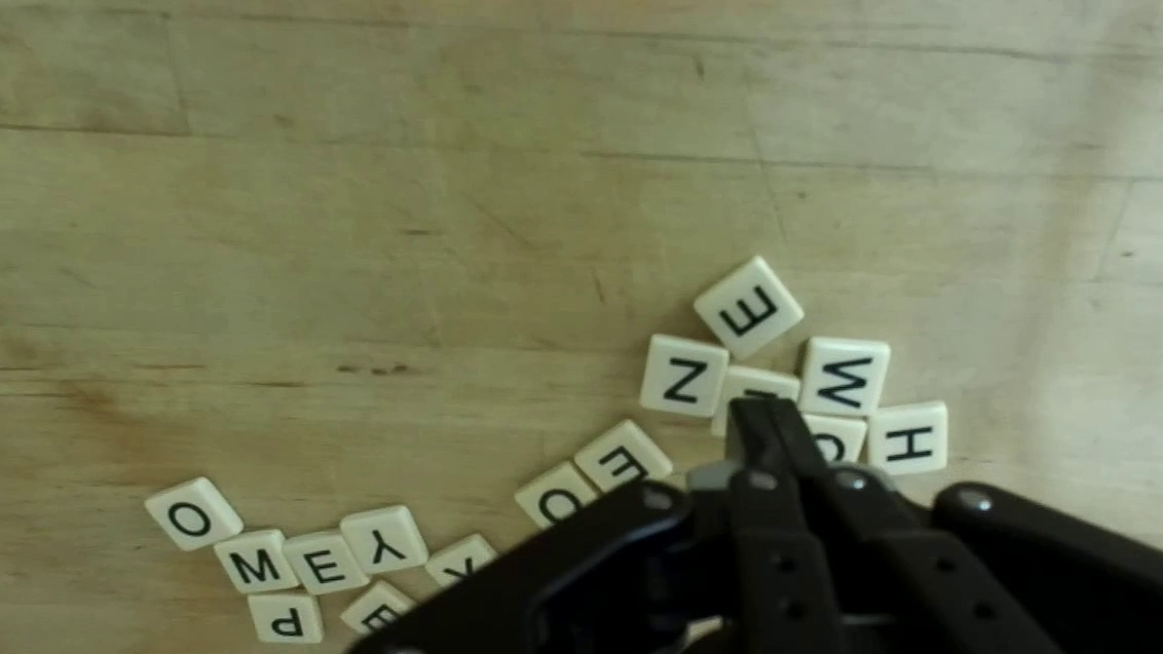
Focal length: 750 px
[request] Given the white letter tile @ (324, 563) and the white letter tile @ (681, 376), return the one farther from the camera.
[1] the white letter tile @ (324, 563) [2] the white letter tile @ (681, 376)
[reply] 1
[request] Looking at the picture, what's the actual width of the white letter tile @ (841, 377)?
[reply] 1.9 cm
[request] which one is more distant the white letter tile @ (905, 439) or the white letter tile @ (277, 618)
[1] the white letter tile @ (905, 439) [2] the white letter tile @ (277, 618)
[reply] 2
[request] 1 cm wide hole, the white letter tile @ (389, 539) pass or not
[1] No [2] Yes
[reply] 1
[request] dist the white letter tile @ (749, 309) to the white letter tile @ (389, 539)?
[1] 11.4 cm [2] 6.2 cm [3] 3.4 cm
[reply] 1
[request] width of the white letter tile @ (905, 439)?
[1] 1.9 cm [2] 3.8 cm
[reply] 1
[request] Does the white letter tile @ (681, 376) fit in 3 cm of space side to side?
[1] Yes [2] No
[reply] 1
